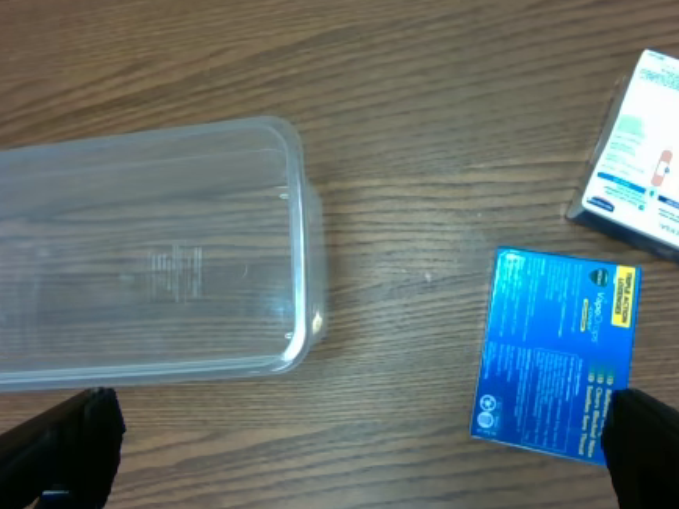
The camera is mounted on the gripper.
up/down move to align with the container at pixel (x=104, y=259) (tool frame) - 0.11m down
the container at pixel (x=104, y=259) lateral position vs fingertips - 0.19m to the left
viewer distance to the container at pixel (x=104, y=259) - 0.38m
